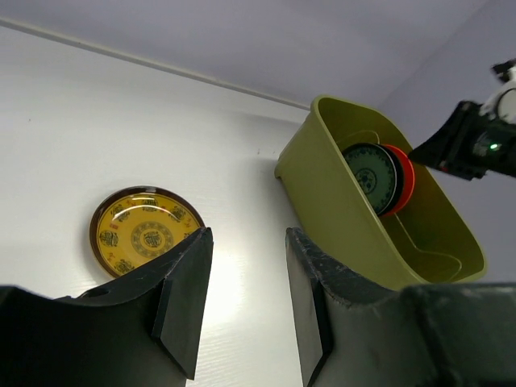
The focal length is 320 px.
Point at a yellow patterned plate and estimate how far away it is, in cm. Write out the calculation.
Pixel: (140, 222)
Endpoints: (93, 252), (180, 197)
Apparent size = √((180 - 93)² + (252 - 197)²) = 103 px
Physical size ≈ 13.8 cm
Distance from the camera = focal length × physical size / apparent size = 320 × 13.8 / 103 = 42.9 cm
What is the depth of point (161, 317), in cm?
7.5
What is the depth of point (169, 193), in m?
0.45
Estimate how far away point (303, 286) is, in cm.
9.2
